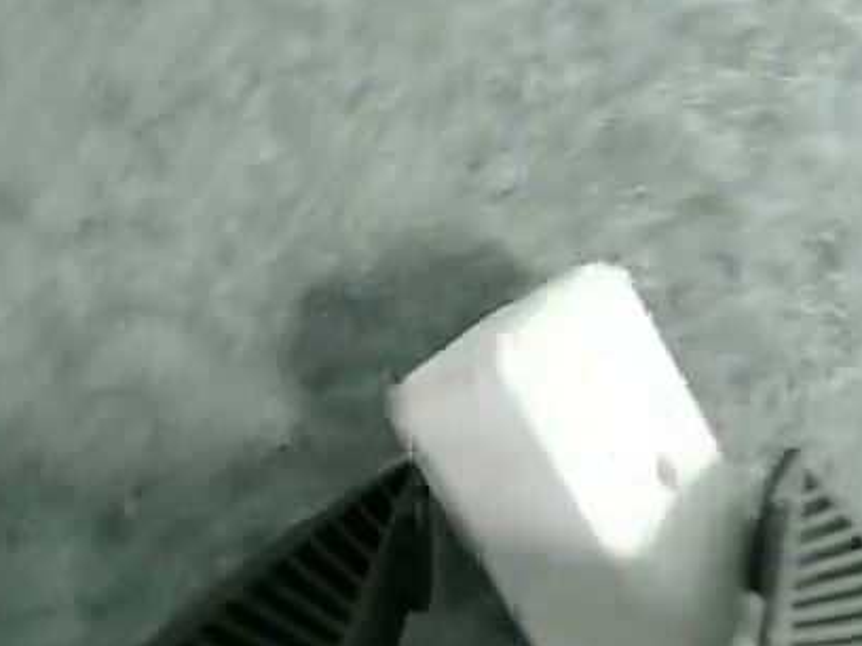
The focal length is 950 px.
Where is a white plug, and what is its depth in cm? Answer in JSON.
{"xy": [556, 433], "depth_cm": 10.5}
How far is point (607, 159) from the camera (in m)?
0.14
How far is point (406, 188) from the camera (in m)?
0.13
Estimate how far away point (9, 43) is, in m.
0.12
